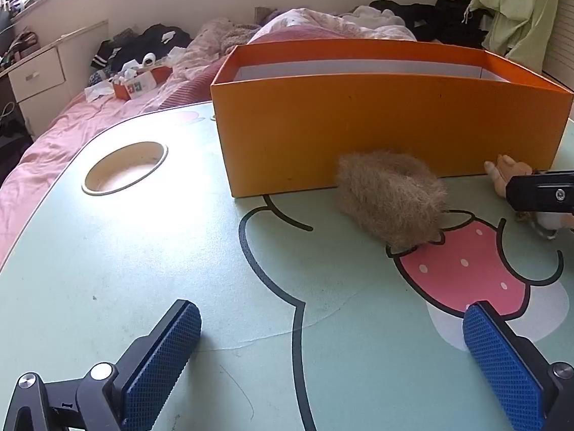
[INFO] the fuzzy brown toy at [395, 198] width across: 5.1 cm.
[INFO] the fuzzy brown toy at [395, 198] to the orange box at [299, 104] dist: 6.4 cm.
